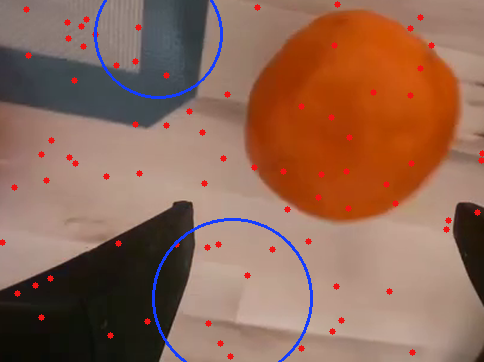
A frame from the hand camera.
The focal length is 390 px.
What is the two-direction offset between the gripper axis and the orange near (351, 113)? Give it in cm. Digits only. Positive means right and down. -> 0.7, -2.6
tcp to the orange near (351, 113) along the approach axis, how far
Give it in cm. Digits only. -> 1.8
